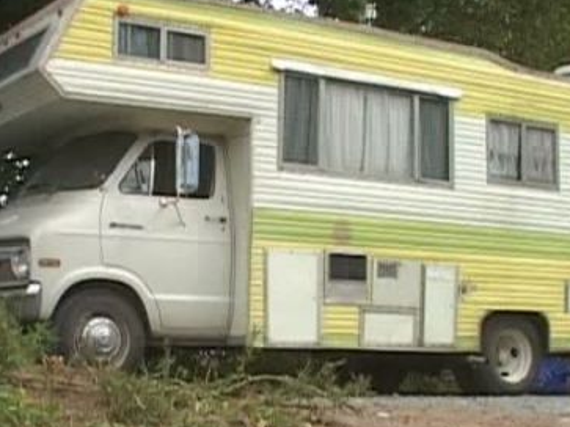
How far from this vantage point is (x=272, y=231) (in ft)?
38.5

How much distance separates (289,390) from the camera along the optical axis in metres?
8.76

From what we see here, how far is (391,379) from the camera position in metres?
14.2

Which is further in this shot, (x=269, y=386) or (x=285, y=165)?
(x=285, y=165)

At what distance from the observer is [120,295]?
37.2 feet

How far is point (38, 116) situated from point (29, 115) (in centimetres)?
8

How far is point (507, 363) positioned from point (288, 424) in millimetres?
6104

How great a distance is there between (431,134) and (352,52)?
3.76 feet

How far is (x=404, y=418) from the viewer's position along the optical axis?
967 centimetres

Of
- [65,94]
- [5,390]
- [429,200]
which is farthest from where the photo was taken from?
[429,200]

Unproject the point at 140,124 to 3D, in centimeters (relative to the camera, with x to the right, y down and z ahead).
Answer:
(-119, -73, 1154)

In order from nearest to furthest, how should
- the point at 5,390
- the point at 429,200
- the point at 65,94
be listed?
the point at 5,390, the point at 65,94, the point at 429,200

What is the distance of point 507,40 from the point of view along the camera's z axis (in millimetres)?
19875

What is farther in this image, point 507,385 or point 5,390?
point 507,385

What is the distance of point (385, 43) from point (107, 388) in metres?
5.52

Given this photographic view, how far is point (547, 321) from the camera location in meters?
13.8

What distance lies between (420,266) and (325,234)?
112 cm

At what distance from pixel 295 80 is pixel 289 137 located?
50 cm

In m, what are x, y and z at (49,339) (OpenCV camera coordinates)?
(-1.67, 0.90, 9.95)

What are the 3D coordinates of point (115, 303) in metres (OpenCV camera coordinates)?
(-1.37, 0.73, 11.29)

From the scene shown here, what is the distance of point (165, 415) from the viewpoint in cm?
794

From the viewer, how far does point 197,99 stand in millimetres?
11442

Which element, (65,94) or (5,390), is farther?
(65,94)
